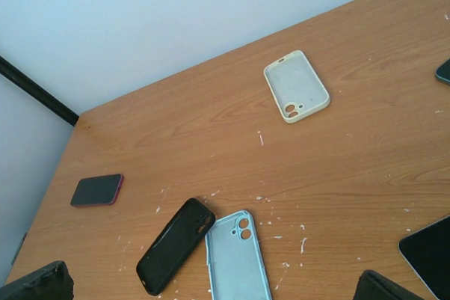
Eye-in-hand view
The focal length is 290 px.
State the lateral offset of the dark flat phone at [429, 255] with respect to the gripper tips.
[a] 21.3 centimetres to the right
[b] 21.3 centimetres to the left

[a]

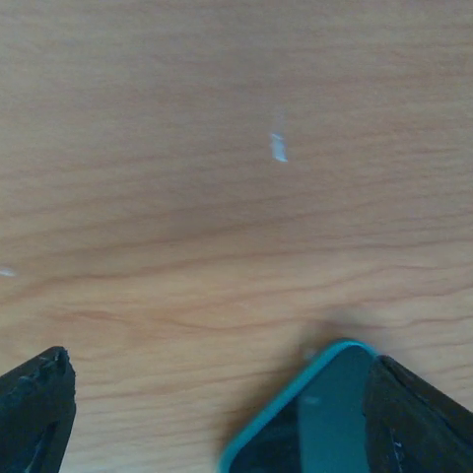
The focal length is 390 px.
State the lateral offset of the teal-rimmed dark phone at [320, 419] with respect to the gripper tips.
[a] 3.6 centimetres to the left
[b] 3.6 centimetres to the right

[b]

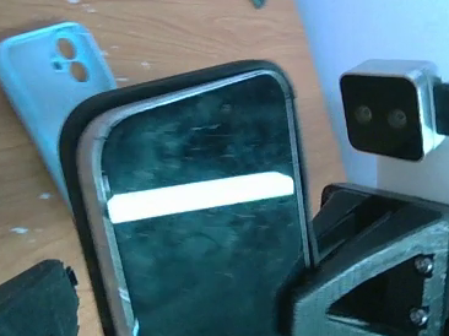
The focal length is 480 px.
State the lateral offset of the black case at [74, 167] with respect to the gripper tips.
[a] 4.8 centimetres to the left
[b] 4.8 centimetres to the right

[a]

